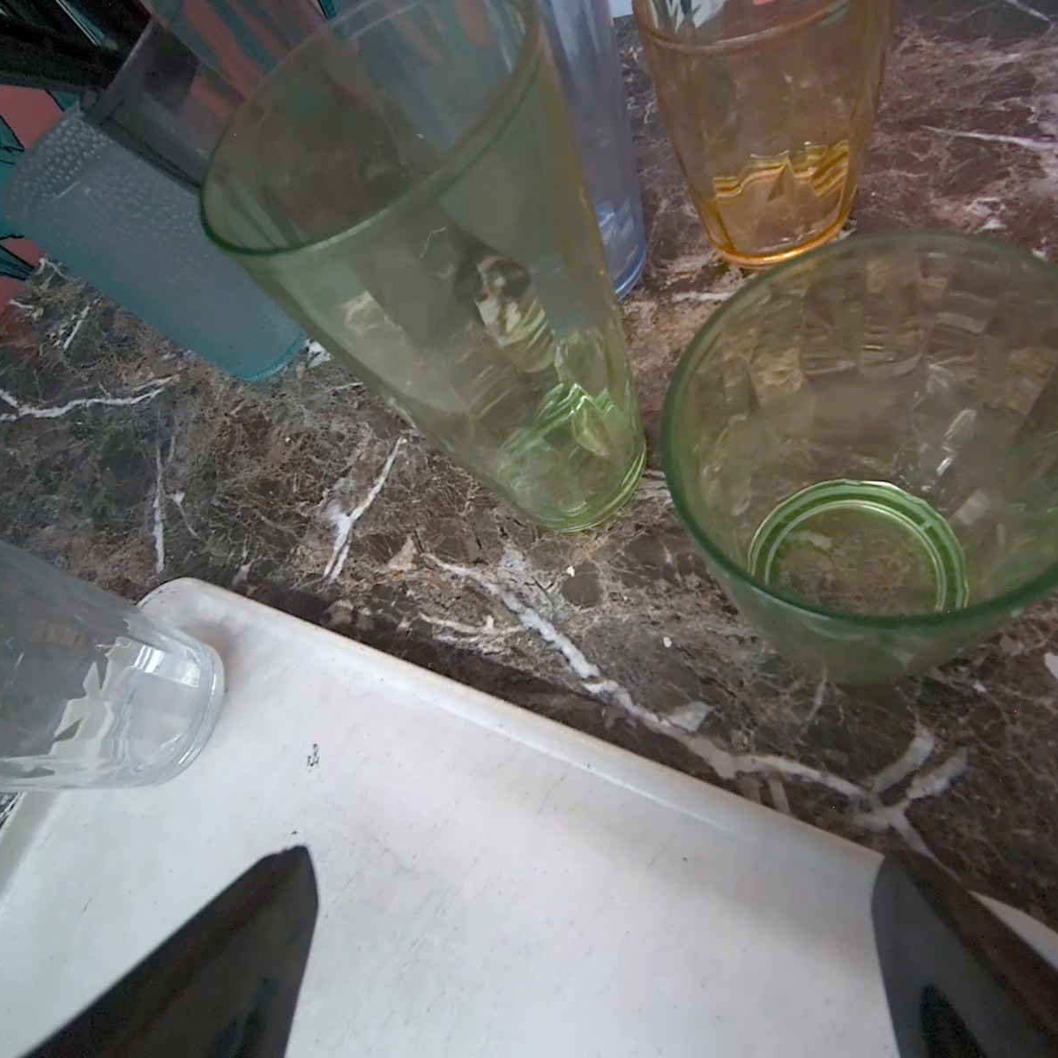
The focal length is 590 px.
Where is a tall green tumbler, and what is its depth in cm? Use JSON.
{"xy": [475, 270], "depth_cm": 12.4}
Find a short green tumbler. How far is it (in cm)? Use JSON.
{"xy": [905, 472], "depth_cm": 18.5}
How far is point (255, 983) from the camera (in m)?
0.080
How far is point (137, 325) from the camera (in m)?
0.408
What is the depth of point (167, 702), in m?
0.234
